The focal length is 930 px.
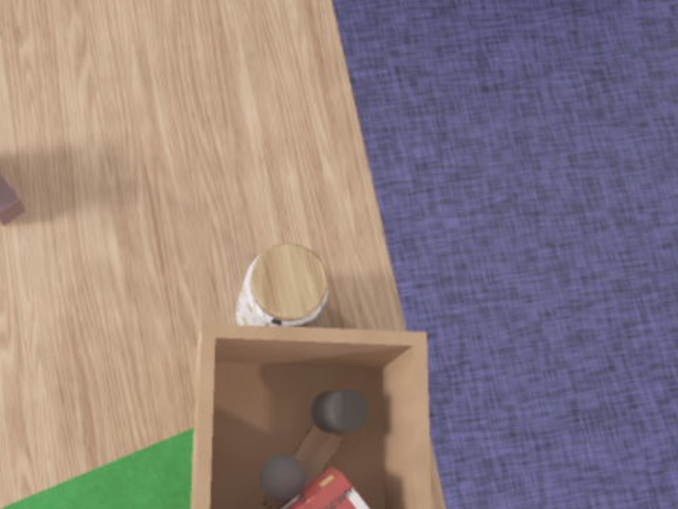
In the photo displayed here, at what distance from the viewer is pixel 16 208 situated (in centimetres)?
90.1

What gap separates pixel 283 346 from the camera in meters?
0.836

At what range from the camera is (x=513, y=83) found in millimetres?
1924

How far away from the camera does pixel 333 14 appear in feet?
3.461

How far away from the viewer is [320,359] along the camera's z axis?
0.893 metres

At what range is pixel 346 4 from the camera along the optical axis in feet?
6.267

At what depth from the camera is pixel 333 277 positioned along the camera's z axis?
96.4 cm

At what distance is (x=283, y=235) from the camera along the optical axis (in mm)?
968

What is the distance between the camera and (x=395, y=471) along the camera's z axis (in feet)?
2.844
